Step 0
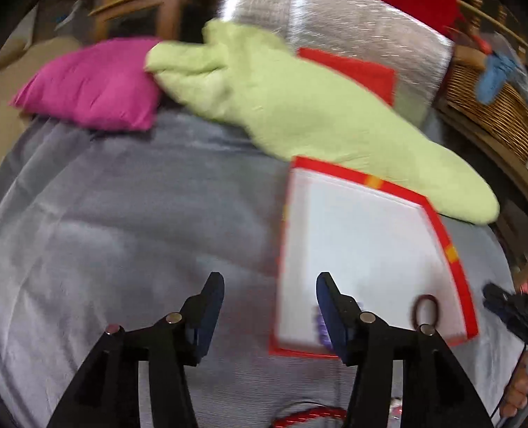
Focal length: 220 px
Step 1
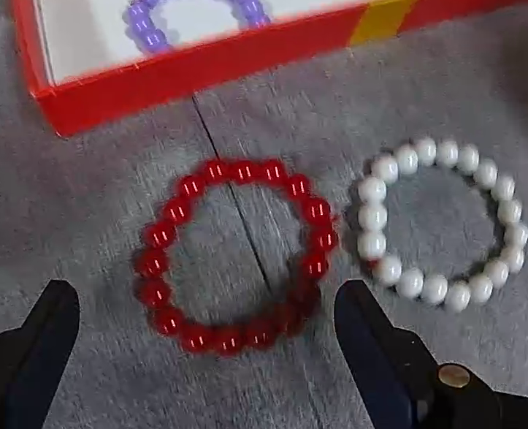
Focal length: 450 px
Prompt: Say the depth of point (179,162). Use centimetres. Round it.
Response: 15 centimetres

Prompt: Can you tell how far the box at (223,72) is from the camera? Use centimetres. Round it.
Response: 16 centimetres

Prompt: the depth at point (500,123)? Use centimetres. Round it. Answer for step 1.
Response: 17 centimetres

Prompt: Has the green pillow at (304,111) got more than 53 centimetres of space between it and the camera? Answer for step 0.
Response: No

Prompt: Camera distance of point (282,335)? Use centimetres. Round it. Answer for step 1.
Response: 14 centimetres

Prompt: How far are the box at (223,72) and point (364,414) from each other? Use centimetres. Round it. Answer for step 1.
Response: 13 centimetres

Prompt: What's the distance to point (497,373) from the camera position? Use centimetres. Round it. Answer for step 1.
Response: 14 centimetres

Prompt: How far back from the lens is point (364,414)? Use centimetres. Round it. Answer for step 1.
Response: 13 centimetres

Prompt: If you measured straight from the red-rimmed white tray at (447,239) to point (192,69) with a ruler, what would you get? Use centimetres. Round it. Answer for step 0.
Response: 50 centimetres

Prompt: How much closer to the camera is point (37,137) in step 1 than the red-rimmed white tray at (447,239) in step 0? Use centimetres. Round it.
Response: 9 centimetres

